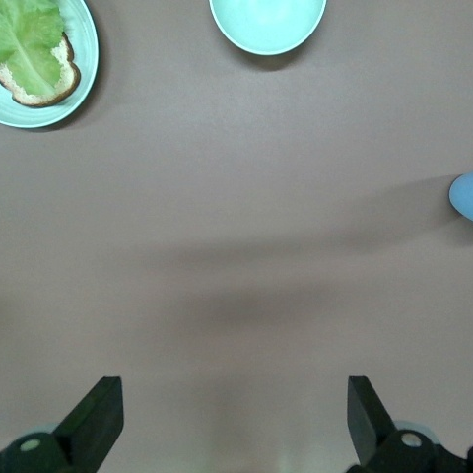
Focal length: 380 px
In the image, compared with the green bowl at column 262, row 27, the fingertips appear lower.
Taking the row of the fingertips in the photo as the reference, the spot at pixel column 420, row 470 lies below it.
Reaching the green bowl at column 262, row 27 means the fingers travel 1 cm to the right, 30 cm up and 33 cm forward.
